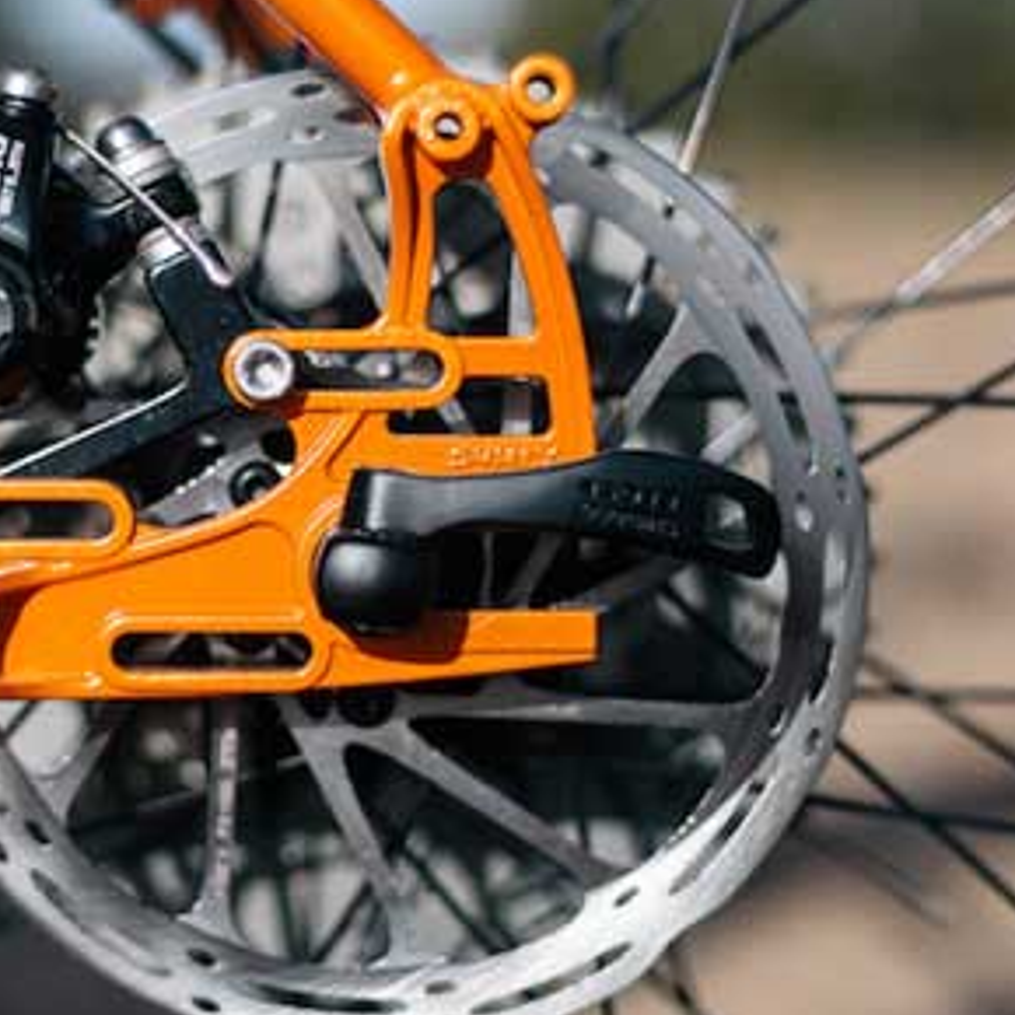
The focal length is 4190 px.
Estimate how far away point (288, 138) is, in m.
0.684
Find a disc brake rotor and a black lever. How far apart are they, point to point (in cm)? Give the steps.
Disc brake rotor: pixel (460, 775), depth: about 68.5 cm
Black lever: pixel (537, 498), depth: about 65.2 cm
Difference across the image: about 4.7 cm
Depth difference = 68.5 - 65.2 = 3.3 cm
Total distance = sqrt(difference across the image^2 + depth difference^2) = sqrt(4.7^2 + 3.3^2) = 5.7 cm
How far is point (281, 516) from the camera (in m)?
0.662
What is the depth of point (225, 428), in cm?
66.8
